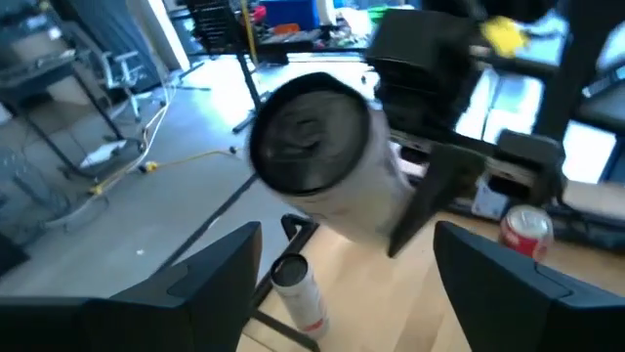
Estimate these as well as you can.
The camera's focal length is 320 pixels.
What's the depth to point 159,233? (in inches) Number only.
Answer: 83.0
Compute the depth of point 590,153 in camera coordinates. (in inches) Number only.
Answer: 26.5
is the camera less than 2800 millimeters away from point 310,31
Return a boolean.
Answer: true
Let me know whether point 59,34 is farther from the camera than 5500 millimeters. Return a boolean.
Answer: false
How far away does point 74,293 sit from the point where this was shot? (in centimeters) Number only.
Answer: 185.4
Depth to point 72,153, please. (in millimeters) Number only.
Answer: 3160
